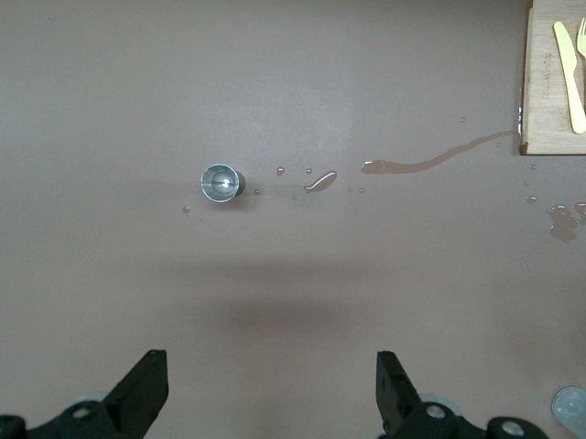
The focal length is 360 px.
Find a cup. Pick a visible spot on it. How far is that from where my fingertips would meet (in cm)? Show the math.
Where the fingertips would meet: pixel (273, 357), depth ≈ 16.4 cm
Cup: pixel (221, 181), depth ≈ 46.8 cm
Forward = object depth - fingertip depth = 46.8 - 16.4 = 30.4 cm
Right of the fingertips ≈ -8.9 cm
Down from the fingertips ≈ -11.7 cm
Total distance = √(forward² + right² + down²) = √(30.4² + (-8.9)² + (-11.7)²) = 33.8 cm
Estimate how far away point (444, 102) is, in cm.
55.6
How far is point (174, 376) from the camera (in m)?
0.59
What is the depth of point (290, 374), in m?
0.60
